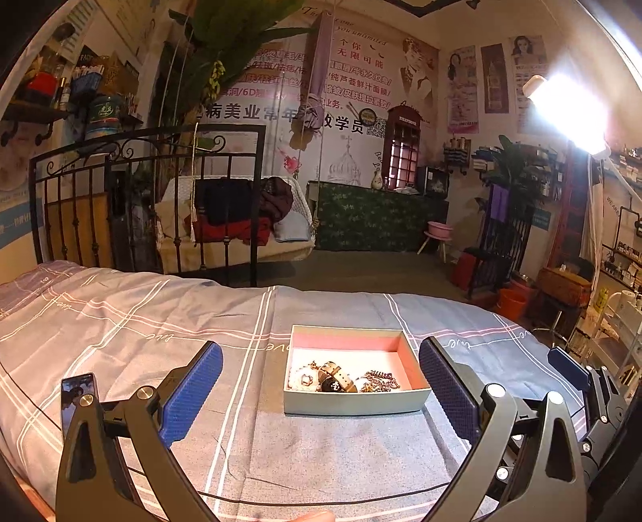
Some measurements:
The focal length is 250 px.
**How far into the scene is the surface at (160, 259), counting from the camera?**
133 cm from the camera.

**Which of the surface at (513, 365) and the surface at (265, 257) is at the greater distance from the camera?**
The surface at (265, 257), it's more distant.

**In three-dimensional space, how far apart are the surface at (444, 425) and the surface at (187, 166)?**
Close to 258 cm.

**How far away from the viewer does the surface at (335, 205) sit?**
258 cm, roughly.

